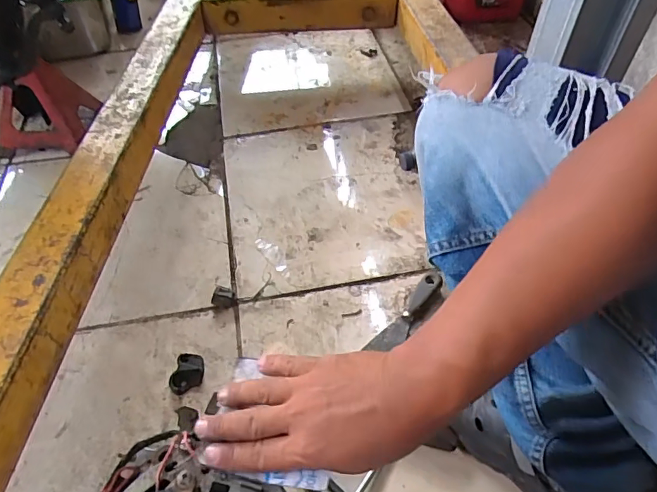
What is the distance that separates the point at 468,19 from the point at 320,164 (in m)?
0.668

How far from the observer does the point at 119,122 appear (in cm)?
72.0

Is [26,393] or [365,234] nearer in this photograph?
[26,393]

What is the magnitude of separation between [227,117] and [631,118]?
0.848 meters

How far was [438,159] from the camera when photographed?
1.292 feet

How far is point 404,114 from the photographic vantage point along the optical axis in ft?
3.340

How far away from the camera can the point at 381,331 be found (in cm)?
69.1

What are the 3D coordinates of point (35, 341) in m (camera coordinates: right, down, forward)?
(-0.305, 0.100, 0.500)

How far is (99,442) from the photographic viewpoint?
1.918 ft

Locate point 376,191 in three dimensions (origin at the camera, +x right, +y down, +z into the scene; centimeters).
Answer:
(8.9, -10.1, 88.4)

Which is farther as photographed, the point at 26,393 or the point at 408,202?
the point at 408,202

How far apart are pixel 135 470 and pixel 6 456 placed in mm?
141

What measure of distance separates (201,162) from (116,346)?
39.9 centimetres

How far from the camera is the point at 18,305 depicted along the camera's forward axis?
514mm

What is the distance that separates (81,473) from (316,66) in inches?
37.67

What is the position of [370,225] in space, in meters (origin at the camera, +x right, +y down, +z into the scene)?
(0.072, -0.035, 0.823)

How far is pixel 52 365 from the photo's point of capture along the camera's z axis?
53.1 centimetres

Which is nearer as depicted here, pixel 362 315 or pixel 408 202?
pixel 362 315

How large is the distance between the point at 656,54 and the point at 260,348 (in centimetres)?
85.7

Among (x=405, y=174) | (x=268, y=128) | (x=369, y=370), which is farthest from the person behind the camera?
(x=268, y=128)

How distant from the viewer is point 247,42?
1184mm

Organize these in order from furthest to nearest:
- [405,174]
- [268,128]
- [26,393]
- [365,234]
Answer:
[268,128] → [405,174] → [365,234] → [26,393]

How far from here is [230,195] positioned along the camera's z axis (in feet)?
2.802
